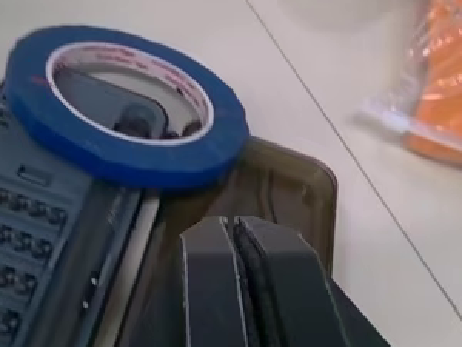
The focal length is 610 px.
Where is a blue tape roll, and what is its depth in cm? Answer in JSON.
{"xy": [190, 162], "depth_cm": 25.9}
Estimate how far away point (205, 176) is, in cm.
26.3
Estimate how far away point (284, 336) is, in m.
0.06
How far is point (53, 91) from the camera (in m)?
0.26
